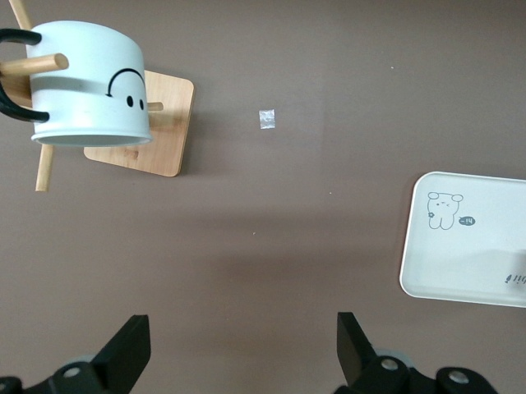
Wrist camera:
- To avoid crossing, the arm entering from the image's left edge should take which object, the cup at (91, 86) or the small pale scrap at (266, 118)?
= the cup
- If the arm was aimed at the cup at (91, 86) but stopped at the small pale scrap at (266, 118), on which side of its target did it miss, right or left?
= right
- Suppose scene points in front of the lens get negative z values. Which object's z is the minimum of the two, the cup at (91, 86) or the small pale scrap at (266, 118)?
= the small pale scrap
